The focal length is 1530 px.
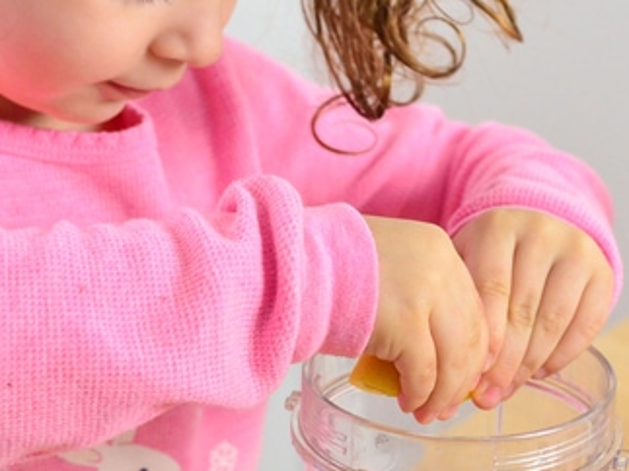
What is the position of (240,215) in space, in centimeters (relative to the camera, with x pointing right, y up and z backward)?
(-3, 1, -55)

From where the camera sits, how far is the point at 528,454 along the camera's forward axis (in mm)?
568

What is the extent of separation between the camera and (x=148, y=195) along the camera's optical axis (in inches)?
30.5

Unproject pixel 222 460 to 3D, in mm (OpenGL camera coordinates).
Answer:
(-48, -120, -831)

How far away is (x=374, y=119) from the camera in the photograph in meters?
0.80

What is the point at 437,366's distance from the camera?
565mm

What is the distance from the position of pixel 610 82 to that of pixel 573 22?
0.23 ft

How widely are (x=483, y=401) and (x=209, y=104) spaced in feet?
0.99

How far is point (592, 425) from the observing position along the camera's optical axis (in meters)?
0.59

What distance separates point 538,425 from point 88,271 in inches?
9.4

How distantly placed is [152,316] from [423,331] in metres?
0.10

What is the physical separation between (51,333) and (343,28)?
31 centimetres

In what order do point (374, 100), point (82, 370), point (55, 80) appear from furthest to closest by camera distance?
point (374, 100) > point (55, 80) > point (82, 370)

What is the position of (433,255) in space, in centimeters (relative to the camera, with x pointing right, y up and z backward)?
(4, -1, -57)

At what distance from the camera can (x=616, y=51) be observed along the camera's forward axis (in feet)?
4.84

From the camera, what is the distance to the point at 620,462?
1.98 ft

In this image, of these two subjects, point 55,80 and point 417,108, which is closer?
point 55,80

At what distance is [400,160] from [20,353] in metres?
0.35

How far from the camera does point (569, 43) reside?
1507mm

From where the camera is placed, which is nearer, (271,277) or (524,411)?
(271,277)

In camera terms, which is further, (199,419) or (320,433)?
(199,419)

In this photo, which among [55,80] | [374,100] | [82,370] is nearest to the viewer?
[82,370]

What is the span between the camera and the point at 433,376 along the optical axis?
56cm
